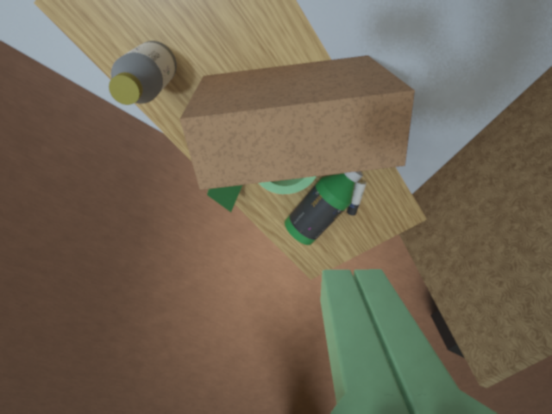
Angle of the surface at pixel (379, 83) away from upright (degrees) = 0
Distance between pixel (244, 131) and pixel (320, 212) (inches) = 9.3
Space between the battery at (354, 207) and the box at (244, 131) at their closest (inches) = 4.4
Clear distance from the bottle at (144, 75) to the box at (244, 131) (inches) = 1.4
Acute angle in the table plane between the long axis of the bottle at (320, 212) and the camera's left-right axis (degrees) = 55
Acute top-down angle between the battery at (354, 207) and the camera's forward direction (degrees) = 11
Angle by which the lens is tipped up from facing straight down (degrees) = 35
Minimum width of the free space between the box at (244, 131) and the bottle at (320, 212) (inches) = 2.6
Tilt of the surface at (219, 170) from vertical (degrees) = 90
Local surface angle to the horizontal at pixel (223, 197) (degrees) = 67
